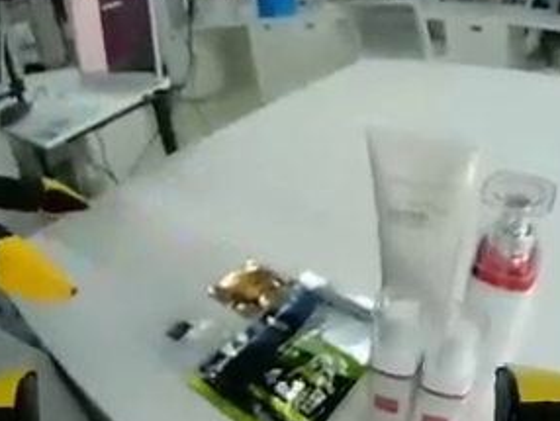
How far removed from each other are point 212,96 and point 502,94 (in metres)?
3.206

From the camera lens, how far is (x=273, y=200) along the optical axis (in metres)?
0.550

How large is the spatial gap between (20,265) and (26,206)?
0.131 m

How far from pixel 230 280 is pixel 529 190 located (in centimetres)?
30.6

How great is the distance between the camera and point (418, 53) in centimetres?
187.6

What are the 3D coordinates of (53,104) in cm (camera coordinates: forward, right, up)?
(75.2, -46.9, 21.7)

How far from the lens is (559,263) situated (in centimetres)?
34.9

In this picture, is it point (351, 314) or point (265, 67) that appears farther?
point (265, 67)

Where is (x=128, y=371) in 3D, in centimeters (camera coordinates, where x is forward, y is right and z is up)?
(32.8, -13.1, -14.2)

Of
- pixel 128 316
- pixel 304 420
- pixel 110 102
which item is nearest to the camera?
pixel 304 420

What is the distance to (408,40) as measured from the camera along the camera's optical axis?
6.151 ft

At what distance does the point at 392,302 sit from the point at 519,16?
2.774m

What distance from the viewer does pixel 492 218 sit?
19.2 centimetres

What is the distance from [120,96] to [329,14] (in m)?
2.447

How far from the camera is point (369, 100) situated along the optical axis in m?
0.872

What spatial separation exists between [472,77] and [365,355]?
35.26 inches

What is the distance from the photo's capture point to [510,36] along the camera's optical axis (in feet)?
6.368

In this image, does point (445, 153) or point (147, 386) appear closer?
point (445, 153)

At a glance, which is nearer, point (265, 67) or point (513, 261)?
point (513, 261)

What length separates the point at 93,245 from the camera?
51.9cm

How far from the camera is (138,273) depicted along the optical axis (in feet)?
1.482

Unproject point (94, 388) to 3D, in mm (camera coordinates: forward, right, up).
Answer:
(311, -158, -156)

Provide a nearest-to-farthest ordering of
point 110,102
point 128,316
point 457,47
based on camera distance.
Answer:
1. point 128,316
2. point 110,102
3. point 457,47
